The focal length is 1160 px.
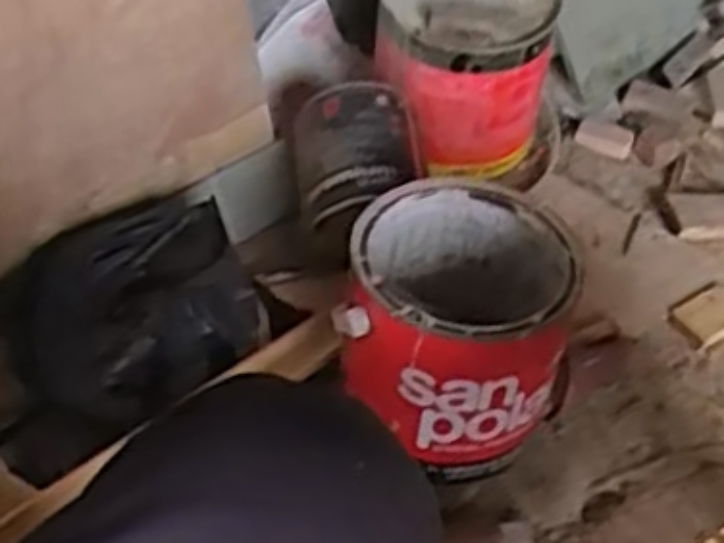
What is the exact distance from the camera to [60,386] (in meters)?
0.85

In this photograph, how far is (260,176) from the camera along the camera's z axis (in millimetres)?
1022

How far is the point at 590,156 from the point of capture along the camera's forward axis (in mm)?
1077

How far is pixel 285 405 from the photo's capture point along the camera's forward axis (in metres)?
0.38

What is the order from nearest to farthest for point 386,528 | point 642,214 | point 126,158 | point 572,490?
point 386,528
point 572,490
point 126,158
point 642,214

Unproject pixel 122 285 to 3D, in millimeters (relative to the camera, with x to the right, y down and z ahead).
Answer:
(-188, 11, 896)

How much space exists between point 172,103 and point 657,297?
1.403 ft

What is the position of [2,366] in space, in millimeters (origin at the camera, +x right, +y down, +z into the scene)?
(-276, 73, 875)

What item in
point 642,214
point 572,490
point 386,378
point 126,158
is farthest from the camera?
point 642,214

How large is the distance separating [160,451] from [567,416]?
56.1 centimetres

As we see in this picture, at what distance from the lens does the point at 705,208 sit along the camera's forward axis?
103.1 cm

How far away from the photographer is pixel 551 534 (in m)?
0.82

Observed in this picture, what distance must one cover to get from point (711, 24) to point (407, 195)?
51.2 cm

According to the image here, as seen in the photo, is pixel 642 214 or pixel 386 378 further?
pixel 642 214

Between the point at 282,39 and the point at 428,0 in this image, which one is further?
the point at 282,39

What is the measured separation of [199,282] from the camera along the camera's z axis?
0.87 metres

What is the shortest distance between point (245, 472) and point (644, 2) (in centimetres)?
89.8

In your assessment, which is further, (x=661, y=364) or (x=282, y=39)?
(x=282, y=39)

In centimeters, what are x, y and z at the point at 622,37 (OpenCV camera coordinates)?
(24.8, -22.3, 112.2)

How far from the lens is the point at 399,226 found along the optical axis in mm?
827

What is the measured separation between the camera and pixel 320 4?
1.10m

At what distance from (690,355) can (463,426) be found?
250 mm

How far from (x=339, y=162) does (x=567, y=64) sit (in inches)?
11.13
